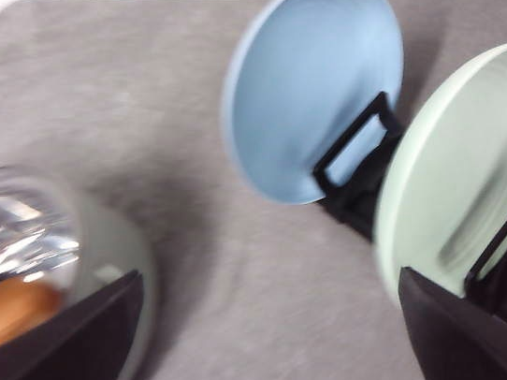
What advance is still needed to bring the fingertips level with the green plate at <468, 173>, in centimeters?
The green plate at <468, 173> is 20.1cm ahead.

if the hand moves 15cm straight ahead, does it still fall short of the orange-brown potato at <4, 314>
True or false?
true

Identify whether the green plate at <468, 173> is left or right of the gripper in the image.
The green plate at <468, 173>? right.

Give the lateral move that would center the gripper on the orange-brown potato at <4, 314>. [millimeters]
Should be 239mm to the left.

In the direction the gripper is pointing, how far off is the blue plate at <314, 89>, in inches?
That'd be 11.6in.

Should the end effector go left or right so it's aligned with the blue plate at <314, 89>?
I'd say right.

